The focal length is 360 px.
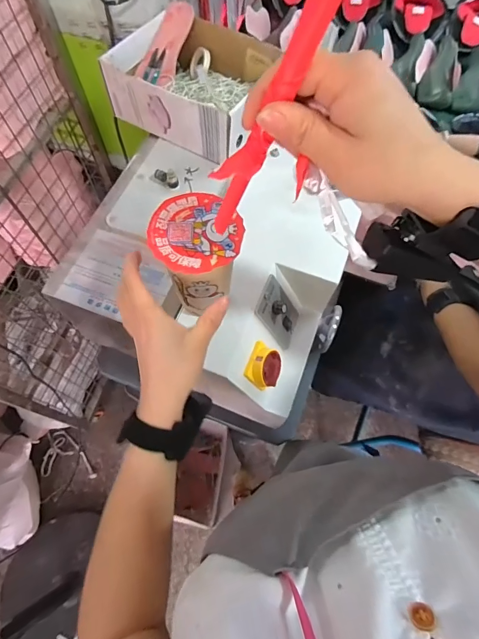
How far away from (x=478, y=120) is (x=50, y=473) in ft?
5.711

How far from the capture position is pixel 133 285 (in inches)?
12.96

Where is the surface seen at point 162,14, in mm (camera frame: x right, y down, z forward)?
(-123, -489, 585)

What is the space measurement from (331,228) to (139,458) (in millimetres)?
239

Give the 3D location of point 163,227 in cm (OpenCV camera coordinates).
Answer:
(-7.1, -8.6, 34.2)

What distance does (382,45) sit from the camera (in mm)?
1138

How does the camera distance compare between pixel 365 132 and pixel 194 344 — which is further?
pixel 194 344

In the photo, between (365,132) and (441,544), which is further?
(441,544)

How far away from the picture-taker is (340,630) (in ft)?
0.661

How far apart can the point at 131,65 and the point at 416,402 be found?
765mm

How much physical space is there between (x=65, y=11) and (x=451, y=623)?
900mm

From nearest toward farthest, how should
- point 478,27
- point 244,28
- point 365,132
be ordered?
point 365,132, point 244,28, point 478,27

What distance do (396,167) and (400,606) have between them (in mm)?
238

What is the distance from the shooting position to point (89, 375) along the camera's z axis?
1.148 meters

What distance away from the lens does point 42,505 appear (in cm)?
121.3

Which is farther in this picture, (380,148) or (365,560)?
(365,560)

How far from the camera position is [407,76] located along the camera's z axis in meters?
1.066

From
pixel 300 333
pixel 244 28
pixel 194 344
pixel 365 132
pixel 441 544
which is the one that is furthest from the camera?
pixel 244 28

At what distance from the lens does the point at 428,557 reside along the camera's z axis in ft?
0.714

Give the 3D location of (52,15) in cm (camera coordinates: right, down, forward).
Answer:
(-31.9, -51.6, 62.2)

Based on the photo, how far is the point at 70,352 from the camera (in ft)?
3.419

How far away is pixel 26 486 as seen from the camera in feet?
3.673

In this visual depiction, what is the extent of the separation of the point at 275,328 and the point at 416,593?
1.094 ft
